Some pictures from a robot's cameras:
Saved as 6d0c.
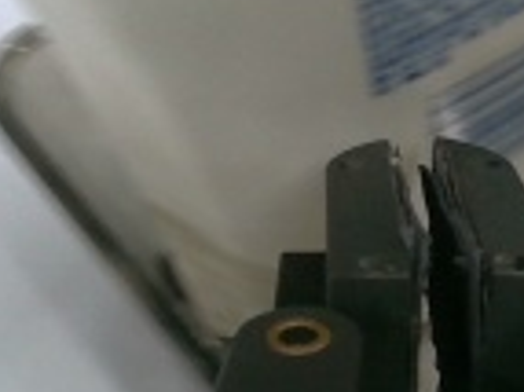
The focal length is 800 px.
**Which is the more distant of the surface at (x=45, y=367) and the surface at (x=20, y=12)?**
surface at (x=20, y=12)

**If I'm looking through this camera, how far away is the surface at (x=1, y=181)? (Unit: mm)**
211

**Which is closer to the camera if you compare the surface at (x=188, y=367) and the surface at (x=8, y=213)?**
surface at (x=188, y=367)

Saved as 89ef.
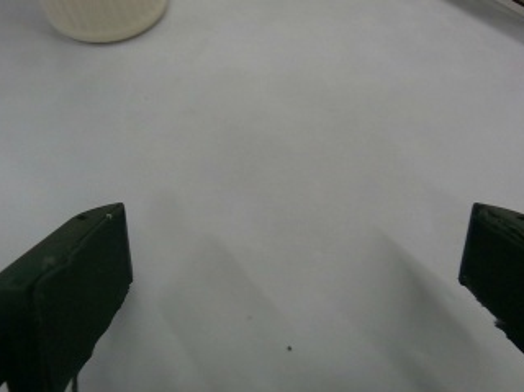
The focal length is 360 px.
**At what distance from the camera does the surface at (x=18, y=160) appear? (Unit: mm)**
130

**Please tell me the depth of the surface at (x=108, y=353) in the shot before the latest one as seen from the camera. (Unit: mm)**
183

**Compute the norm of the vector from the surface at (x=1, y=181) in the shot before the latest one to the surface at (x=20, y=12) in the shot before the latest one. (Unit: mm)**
58

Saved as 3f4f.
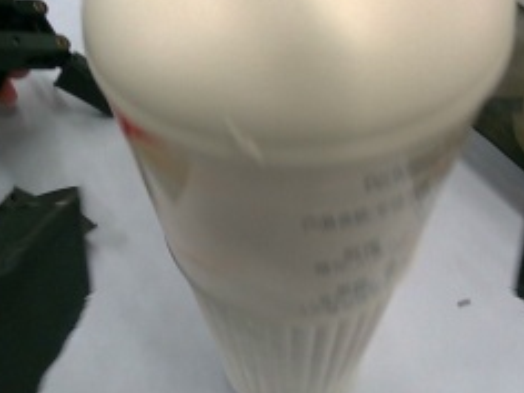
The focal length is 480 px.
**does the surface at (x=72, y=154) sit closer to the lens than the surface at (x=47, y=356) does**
No.

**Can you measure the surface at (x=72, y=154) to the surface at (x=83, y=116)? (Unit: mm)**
28

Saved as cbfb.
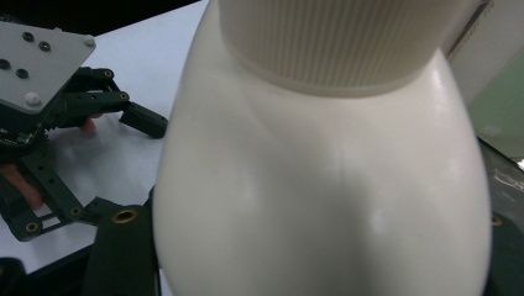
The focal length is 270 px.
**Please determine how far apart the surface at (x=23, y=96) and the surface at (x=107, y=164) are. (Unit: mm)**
123

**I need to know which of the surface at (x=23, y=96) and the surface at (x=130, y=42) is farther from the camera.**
surface at (x=130, y=42)

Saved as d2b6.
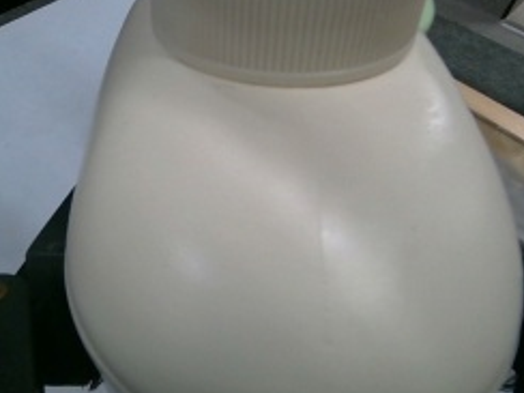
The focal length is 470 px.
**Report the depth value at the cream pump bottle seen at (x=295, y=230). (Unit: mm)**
61

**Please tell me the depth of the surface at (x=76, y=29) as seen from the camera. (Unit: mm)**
463

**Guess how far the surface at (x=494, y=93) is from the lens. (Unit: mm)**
1392

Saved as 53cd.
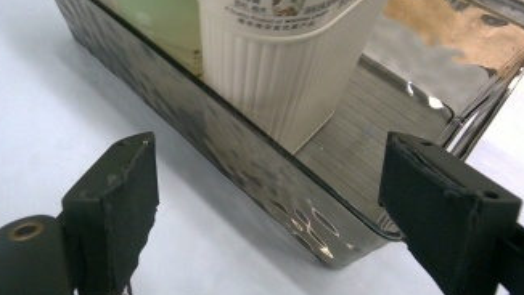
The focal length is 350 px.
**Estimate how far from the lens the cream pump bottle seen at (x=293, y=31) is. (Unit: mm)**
113

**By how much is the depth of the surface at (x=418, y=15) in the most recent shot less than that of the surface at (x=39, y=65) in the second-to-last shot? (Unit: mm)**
205

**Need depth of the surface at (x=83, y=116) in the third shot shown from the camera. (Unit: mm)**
280

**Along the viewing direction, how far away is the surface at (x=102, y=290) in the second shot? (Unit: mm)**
75

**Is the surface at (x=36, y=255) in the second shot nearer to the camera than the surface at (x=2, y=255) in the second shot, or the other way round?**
surface at (x=36, y=255) in the second shot

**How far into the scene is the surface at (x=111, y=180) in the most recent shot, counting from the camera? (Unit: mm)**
73

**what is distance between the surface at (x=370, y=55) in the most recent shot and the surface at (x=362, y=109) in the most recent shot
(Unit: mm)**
52

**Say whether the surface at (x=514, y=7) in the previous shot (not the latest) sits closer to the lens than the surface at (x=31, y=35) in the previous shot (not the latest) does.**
No.

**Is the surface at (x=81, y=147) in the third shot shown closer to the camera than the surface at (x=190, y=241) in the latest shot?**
No.

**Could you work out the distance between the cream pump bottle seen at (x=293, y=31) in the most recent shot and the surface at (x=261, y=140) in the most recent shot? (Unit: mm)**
48

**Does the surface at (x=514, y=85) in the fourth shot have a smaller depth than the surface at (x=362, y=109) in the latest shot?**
Yes.

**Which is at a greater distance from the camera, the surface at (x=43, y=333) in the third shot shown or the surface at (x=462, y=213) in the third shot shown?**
surface at (x=462, y=213) in the third shot shown

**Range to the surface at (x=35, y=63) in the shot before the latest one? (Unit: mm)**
431

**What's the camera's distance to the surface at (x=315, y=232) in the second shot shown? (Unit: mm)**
118

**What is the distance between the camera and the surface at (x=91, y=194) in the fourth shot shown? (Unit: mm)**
226

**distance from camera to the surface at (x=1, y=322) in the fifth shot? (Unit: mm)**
62

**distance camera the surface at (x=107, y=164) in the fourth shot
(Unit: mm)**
241

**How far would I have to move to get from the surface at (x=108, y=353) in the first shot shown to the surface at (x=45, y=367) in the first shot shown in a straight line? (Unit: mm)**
14

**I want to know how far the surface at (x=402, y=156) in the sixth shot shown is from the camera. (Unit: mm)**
92

